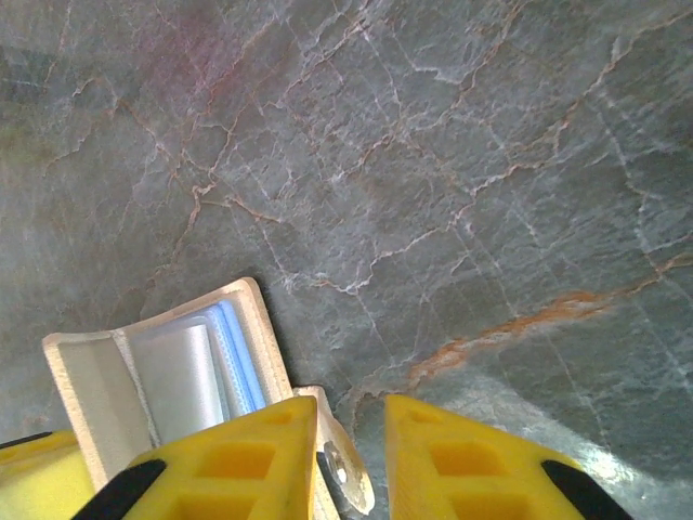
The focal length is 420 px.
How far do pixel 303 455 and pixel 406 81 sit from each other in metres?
0.085

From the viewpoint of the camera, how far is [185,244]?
16.9 centimetres

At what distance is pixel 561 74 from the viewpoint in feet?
0.273

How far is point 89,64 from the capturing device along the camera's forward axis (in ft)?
0.624

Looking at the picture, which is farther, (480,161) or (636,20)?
(480,161)

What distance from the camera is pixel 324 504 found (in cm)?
14.1

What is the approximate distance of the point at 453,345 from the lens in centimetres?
10.8

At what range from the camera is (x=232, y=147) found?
0.143 meters

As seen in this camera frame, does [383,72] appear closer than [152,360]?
Yes

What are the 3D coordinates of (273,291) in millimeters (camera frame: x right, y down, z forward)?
(-26, 12, 144)

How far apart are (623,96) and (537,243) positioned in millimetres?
32

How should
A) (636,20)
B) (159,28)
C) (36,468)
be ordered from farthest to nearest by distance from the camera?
1. (159,28)
2. (36,468)
3. (636,20)

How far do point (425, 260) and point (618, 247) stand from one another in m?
0.042

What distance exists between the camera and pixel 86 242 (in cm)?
22.3

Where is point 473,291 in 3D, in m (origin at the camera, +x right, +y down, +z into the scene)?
(0.030, 0.009, 0.102)

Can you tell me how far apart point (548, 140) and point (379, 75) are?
45mm

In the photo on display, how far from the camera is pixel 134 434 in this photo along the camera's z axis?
0.143 metres
